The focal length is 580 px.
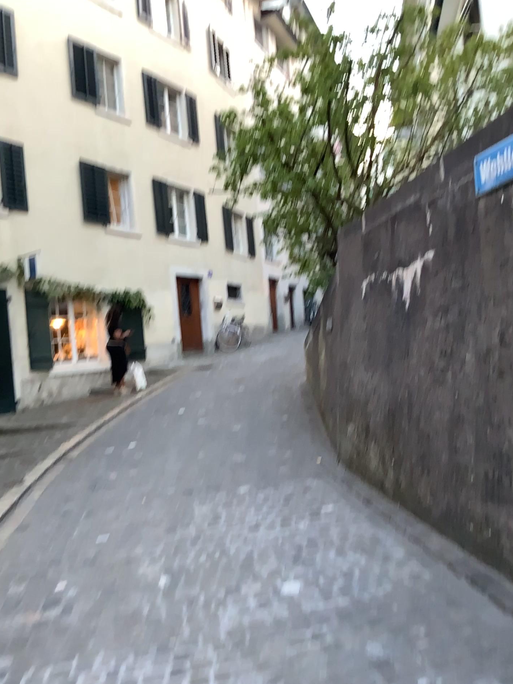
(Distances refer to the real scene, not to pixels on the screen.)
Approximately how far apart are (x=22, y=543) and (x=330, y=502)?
234 centimetres

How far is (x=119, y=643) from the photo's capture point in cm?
276

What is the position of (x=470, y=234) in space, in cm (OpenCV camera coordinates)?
(118, -59, 317)

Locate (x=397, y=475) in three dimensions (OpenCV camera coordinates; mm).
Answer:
(974, 920, 3978)

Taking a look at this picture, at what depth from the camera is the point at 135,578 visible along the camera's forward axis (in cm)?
347

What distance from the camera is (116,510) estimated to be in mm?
4804

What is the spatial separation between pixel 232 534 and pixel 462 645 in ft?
6.11

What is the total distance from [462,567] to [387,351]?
1.61 meters

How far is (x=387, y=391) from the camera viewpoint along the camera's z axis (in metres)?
4.17

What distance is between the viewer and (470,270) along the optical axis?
3.19m

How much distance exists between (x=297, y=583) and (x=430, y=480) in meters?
1.03

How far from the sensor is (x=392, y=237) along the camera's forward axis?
4.16 m

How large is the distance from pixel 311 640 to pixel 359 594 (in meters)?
0.47

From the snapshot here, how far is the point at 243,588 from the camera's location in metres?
3.18

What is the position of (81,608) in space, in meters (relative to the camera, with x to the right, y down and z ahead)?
(-0.96, 1.46, 3.17)

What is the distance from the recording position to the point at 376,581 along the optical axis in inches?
123

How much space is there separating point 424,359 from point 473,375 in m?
0.53

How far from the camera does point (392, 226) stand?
4152 millimetres
